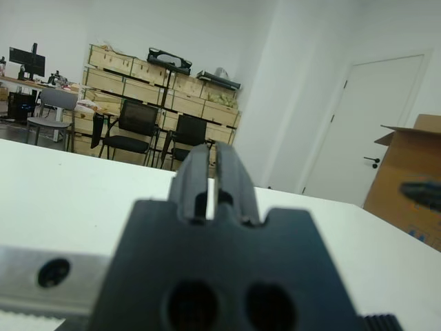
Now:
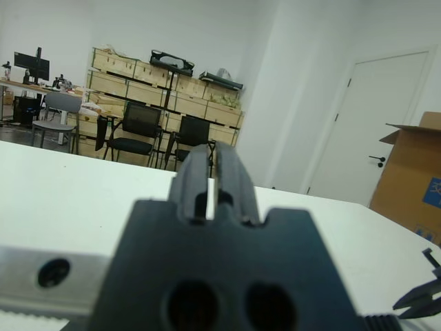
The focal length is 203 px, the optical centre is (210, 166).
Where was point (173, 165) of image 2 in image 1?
[169, 163]
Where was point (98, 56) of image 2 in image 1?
[95, 53]
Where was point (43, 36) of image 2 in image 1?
[38, 32]
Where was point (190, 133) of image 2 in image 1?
[187, 132]
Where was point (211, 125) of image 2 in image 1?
[208, 124]
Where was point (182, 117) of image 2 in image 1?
[179, 116]
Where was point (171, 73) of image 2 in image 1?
[169, 71]
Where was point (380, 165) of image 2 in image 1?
[374, 166]
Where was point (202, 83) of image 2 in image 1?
[199, 82]
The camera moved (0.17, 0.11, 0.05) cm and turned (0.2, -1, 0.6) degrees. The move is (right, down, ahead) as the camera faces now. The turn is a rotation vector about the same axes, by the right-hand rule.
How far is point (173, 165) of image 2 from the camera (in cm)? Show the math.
Match in image 1: (169, 163)
Lens distortion: small
With the camera's turn undone = (169, 163) rotated by (-0.2, 1, -0.6) degrees = (173, 164)
Shift in y = 164 − 165 = -1 px, too small to triangulate
Depth by eye ≈ 294.7 cm
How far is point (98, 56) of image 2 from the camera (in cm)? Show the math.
Match in image 1: (95, 53)
Lens distortion: small
With the camera's turn undone = (95, 53) rotated by (-0.2, 1, -0.6) degrees = (99, 56)
Shift in x = 99 − 98 = 1 px, too small to triangulate
Depth by eye ≈ 256.6 cm
